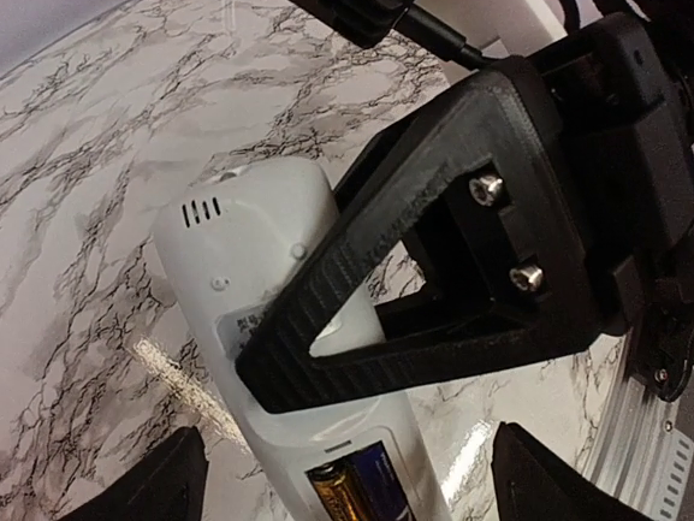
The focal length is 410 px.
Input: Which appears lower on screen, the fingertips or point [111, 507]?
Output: point [111, 507]
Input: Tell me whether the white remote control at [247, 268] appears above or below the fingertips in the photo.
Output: above
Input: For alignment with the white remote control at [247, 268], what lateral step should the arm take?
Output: left by 0.8 in
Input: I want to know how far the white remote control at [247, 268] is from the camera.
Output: 3.3 in
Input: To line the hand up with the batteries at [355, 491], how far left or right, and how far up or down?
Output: right by 0.1 in and down by 0.5 in
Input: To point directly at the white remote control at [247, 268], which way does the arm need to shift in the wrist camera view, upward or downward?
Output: up
